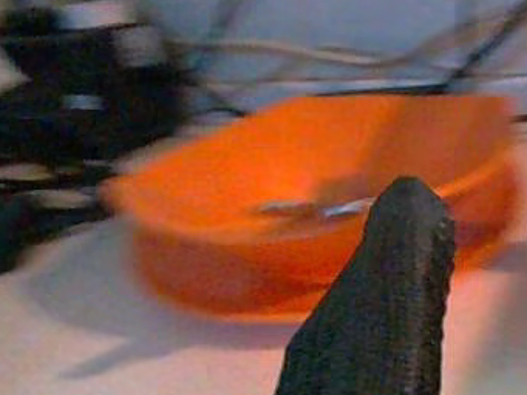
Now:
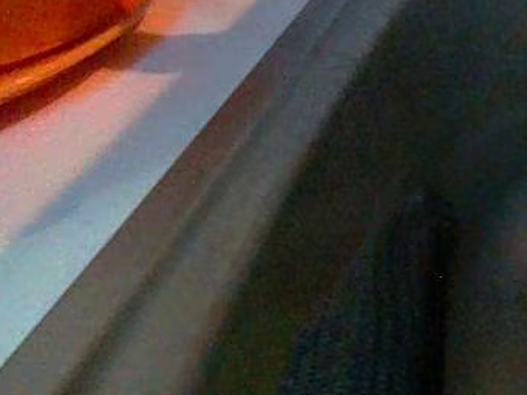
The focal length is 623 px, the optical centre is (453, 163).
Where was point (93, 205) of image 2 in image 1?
[501, 380]
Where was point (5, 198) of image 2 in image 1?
hidden
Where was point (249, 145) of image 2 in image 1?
out of view
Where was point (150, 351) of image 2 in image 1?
out of view
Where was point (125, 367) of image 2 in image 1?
out of view
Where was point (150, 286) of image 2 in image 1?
out of view
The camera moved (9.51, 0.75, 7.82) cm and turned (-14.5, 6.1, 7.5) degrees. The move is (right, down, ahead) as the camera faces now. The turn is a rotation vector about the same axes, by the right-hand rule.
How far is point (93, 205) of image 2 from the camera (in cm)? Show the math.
Match in image 1: (501, 380)
Lens distortion: small
Without the rotation = (501, 380) rotated by (14.5, -6.1, -7.5) degrees = (450, 211)
Parallax in x = 450 - 93 = 357 px
Pixels from centre = 450 - 453 = -3 px
Depth = (focal length · move right - pixels from centre · move ahead) / parallax = (623 · 9.51 - (-3) · 7.82) / 357 = (5924.73 - (-23.46)) / 357 = 5948.19 / 357 = 16.7 cm
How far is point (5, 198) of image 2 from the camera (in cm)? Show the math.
Match in image 1: hidden, so can't triangulate
Estimated depth ≈ 17.6 cm
